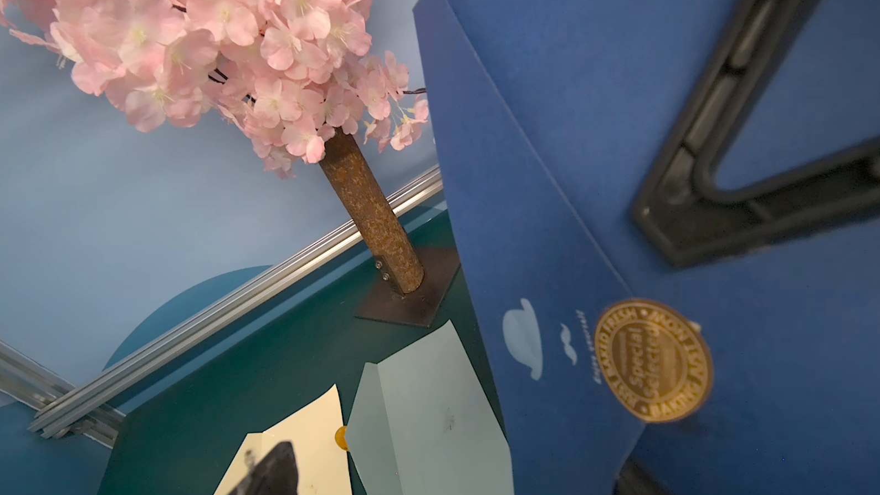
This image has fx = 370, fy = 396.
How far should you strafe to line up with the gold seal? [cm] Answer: Right: 4.0 cm.
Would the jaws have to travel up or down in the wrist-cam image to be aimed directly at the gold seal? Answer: Up.
